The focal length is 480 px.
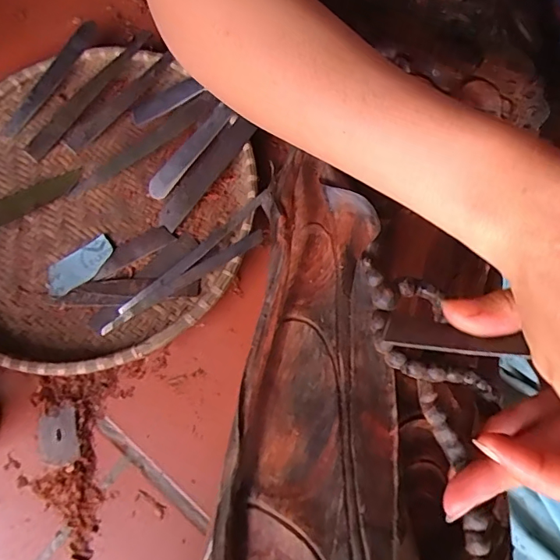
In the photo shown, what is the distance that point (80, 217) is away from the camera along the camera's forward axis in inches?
21.23

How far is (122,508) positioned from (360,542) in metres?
0.363

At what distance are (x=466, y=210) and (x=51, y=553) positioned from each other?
50.8cm

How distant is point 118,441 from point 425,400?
378 millimetres

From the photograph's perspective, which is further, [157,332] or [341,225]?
[157,332]

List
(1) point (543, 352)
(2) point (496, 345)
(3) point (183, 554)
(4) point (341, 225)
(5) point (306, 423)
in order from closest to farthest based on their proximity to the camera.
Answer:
1. (1) point (543, 352)
2. (2) point (496, 345)
3. (5) point (306, 423)
4. (4) point (341, 225)
5. (3) point (183, 554)

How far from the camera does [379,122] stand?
18.9 centimetres

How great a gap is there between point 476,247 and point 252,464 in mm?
141

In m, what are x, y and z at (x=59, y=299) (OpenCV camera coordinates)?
(-0.216, 0.014, 0.526)

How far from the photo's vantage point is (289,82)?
0.205 meters

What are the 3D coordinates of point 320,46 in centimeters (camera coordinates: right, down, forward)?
(1.8, -10.4, 19.8)

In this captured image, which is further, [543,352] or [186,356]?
[186,356]

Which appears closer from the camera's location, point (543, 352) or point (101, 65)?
point (543, 352)

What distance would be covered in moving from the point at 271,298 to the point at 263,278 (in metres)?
0.256

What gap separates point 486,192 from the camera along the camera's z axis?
17.1cm

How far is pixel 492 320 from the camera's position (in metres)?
0.189

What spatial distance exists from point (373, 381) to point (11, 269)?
1.497 feet

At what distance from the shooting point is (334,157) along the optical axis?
213mm

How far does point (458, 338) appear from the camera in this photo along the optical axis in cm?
19.5

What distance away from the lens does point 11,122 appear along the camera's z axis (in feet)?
1.814

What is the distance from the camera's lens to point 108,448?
20.26 inches

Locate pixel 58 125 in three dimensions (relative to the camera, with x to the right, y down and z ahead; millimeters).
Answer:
(-241, -175, 546)

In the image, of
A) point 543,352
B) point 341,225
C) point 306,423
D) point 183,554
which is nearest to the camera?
point 543,352
